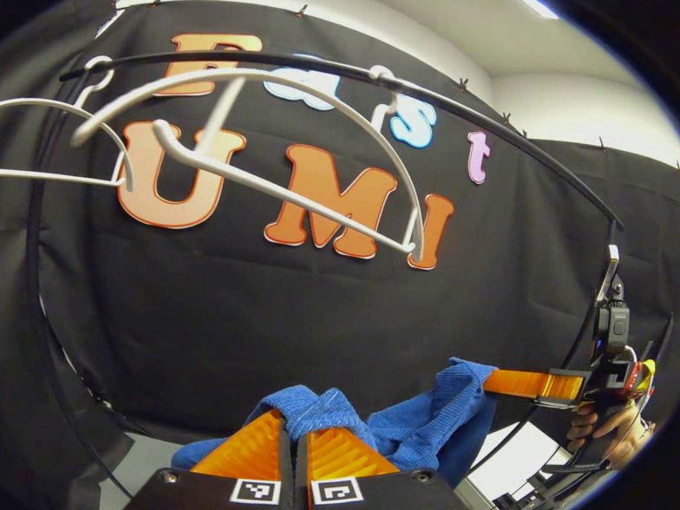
I want to know how far the point at (x=130, y=108) is from the point at (x=408, y=316).
A: 56.7cm B: 473.4cm C: 115.1cm D: 233.4cm
Answer: C
I want to know how far the point at (x=63, y=226) is from the point at (x=254, y=357).
A: 73.4cm B: 135.1cm
Answer: A
I want to know how far the point at (x=351, y=163) is from the point at (x=215, y=422).
A: 61.3cm B: 114.0cm
Answer: B
Is the separation between the point at (x=351, y=163) and the camera under 50cm?
A: No B: Yes
Answer: A
camera-to-point at (x=254, y=357) minus camera-to-point at (x=63, y=226)?
A: 32.8cm B: 66.7cm C: 7.9cm D: 16.1cm
Answer: A
Camera-wise, the point at (x=107, y=236) or the point at (x=130, y=108), which is closer?
A: the point at (x=130, y=108) B: the point at (x=107, y=236)
Answer: A
What distance separates the point at (x=215, y=422) from the camera?
A: 37.0cm B: 7.8cm C: 17.0cm D: 80.3cm
Answer: D
Distance from camera to the point at (x=408, y=316): does it exceed 200cm?
A: No B: Yes
Answer: A
